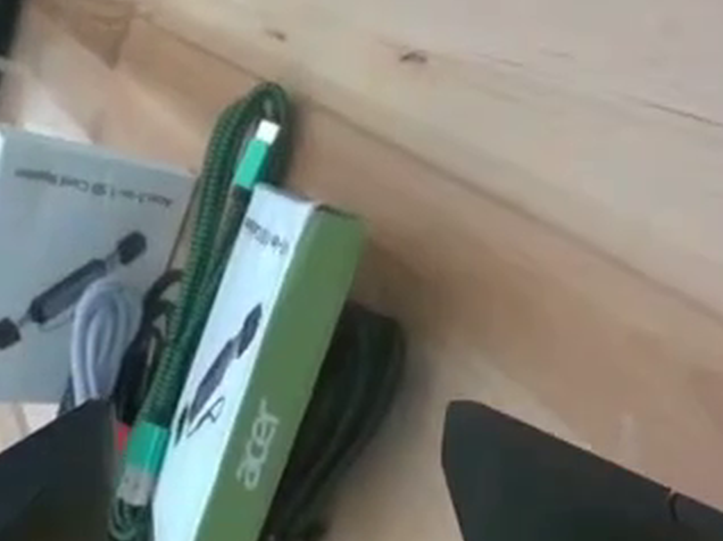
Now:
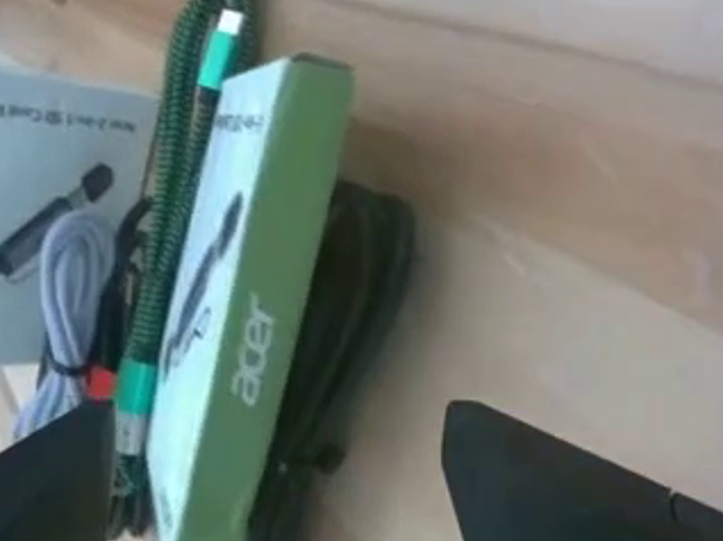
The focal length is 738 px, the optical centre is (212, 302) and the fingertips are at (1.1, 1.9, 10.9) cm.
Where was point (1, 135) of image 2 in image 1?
[50, 201]
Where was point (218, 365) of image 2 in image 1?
[227, 453]
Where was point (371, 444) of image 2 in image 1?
[350, 525]
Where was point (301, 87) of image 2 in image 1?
[321, 232]
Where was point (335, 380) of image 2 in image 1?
[328, 465]
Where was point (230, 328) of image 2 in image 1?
[240, 424]
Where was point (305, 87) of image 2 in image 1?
[325, 232]
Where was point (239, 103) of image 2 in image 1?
[268, 219]
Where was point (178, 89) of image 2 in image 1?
[214, 183]
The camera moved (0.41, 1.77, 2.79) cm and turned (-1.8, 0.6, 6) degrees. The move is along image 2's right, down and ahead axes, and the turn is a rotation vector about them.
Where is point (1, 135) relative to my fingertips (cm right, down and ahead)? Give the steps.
Same point in image 1: (50, 201)
Lens distortion: small
Without the rotation = (50, 201) rotated by (1.8, -0.6, -6) degrees = (30, 195)
Parallax in y = 195 − 135 = 60 px
Pixels from centre = 195 − 302 = -107 px
Depth = (focal length × move down − pixels from centre × move ahead) ÷ parallax = (738 × 1.77 − (-107) × 2.79) ÷ 60 = (1306.26 − (-298.53)) ÷ 60 = 1604.79 ÷ 60 = 26.7 cm
Right of the camera = (x − centre x) × depth ÷ focal length = (1 − 212) × 26.7 ÷ 738 = -7.6 cm
Down from the camera = (y − centre y) × depth ÷ focal length = (135 − 302) × 26.7 ÷ 738 = -6.0 cm
Offset = (right, down, depth) − fingertips = (-7.6, -6.0, 26.7) − (1.1, 1.9, 10.9) = (-8.7, -7.9, 15.8) cm
Would closing now pinch that exact spot? no
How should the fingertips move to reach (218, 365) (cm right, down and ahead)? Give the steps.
Same point in image 1: (227, 453)
Lens distortion: small
Without the rotation = (227, 453) rotated by (1.8, -0.6, -6) degrees = (234, 427)
Parallax in y = 427 − 365 = 62 px
Pixels from centre = 427 − 302 = 125 px
Depth = (focal length × move down − pixels from centre × move ahead) ÷ parallax = (738 × 1.77 − 125 × 2.79) ÷ 62 = (1306.26 − 348.75) ÷ 62 = 957.51 ÷ 62 = 15.4 cm
Right of the camera = (x − centre x) × depth ÷ focal length = (218 − 212) × 15.4 ÷ 738 = 0.1 cm
Down from the camera = (y − centre y) × depth ÷ focal length = (365 − 302) × 15.4 ÷ 738 = 1.3 cm
Offset = (right, down, depth) − fingertips = (0.1, 1.3, 15.4) − (1.1, 1.9, 10.9) = (-1.0, -0.6, 4.5) cm
Would closing now pinch that exact spot? no
